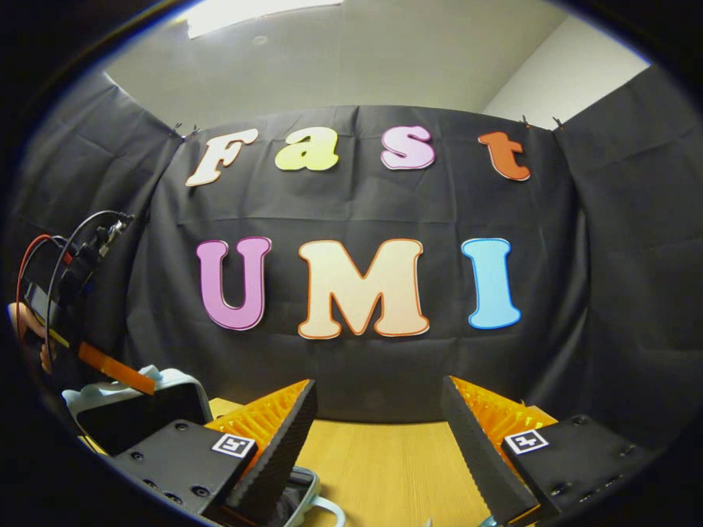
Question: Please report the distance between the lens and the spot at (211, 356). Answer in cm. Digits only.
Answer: 69.4

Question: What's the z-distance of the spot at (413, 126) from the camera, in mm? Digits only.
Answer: 875

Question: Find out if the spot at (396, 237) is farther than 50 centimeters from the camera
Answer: yes

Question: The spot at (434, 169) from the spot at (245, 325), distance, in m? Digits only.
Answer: 0.877

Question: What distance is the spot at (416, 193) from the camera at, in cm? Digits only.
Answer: 80.6

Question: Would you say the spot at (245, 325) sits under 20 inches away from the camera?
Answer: no

